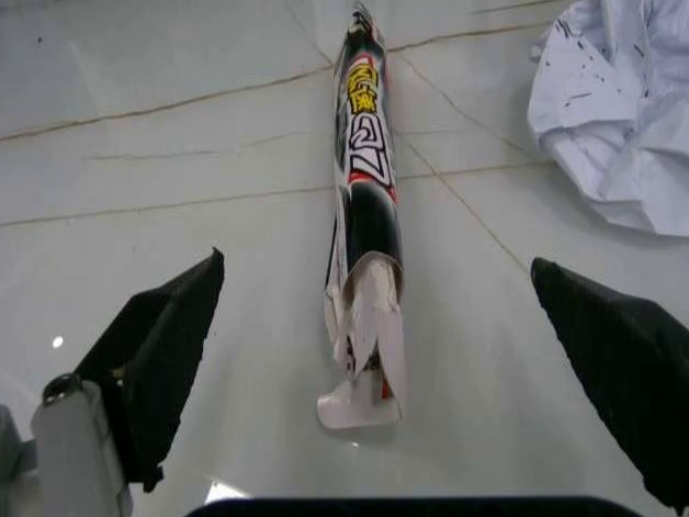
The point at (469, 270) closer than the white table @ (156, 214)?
yes
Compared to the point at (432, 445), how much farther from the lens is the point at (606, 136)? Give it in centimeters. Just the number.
3.7
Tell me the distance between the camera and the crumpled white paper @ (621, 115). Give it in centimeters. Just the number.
15.5
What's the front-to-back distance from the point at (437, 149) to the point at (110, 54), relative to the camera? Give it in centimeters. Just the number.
17.9
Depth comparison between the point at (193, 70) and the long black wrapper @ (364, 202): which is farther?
point at (193, 70)
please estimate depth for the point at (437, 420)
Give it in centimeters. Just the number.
12.0
